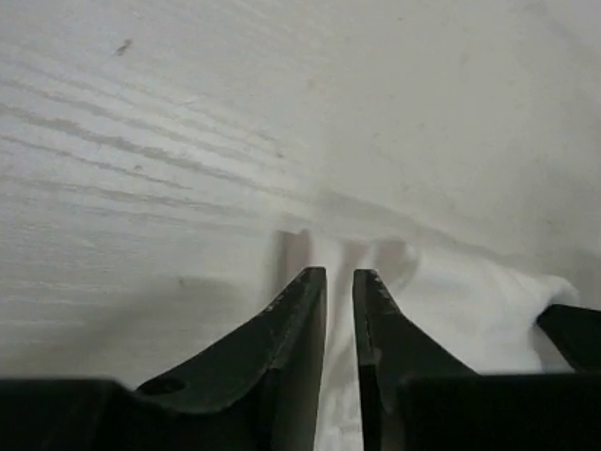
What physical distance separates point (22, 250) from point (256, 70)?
83mm

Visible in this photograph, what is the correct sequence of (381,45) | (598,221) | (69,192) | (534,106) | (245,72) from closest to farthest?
(69,192), (245,72), (381,45), (534,106), (598,221)

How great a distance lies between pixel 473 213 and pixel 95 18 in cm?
16.8

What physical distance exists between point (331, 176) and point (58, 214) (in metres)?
0.087

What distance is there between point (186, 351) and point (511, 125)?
7.32 inches

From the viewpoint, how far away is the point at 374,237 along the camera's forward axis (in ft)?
0.679

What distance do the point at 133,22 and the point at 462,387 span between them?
14.5cm

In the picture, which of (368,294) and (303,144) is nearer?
(368,294)

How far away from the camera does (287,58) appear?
0.182 m

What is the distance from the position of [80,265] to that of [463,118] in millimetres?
166

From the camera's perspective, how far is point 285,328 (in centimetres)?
10.2

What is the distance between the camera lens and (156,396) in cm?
7.2

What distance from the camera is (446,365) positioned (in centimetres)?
8.1

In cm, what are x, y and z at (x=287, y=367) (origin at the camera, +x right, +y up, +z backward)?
(-0.2, -2.2, -8.8)

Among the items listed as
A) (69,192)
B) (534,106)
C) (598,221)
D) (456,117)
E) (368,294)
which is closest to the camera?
(368,294)

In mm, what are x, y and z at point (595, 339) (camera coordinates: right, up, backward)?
(132, -51, -241)

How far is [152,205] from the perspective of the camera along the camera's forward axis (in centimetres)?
15.6

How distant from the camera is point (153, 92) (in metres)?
0.156

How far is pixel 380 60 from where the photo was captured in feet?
0.684

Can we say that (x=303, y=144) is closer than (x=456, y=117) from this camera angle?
Yes

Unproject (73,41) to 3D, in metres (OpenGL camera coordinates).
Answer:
(-0.055, 0.045, -0.143)

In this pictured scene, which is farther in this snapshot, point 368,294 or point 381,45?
point 381,45

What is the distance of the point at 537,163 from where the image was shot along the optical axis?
0.278 meters
